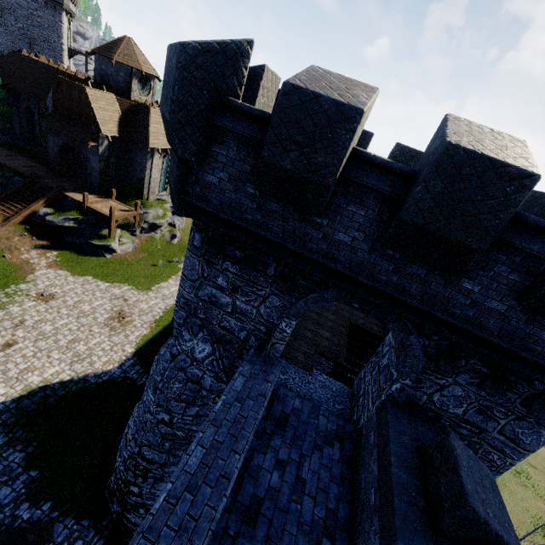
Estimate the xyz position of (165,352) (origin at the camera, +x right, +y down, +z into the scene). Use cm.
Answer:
(-328, 244, 836)

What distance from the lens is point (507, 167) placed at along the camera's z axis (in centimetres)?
376

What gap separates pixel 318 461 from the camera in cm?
661

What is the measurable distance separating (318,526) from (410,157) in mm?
14300

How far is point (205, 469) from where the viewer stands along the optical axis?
188 inches

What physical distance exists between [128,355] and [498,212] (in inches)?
801

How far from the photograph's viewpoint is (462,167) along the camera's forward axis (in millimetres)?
3912

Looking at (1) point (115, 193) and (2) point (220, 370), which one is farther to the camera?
(1) point (115, 193)

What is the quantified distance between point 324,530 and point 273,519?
1.09m

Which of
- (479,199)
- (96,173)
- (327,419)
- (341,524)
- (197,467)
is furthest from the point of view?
(96,173)

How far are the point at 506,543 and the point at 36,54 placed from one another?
164 feet

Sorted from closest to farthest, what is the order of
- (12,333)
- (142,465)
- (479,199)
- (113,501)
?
(479,199) < (142,465) < (113,501) < (12,333)

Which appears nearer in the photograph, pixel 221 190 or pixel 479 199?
pixel 479 199

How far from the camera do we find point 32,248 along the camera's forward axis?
74.6 feet

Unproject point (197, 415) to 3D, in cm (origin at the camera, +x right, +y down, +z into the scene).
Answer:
(-240, 459, 877)

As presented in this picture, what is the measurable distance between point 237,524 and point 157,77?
3597cm

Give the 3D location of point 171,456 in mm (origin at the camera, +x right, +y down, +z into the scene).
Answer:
(-3515, 6422, 9492)

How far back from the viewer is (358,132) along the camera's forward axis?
4.57m

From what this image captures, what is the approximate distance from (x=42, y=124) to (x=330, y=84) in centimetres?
3890

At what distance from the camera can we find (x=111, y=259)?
2567cm

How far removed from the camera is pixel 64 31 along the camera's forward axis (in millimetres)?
40281

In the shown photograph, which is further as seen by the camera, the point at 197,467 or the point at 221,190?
the point at 221,190

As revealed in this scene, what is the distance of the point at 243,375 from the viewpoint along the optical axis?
22.1 ft
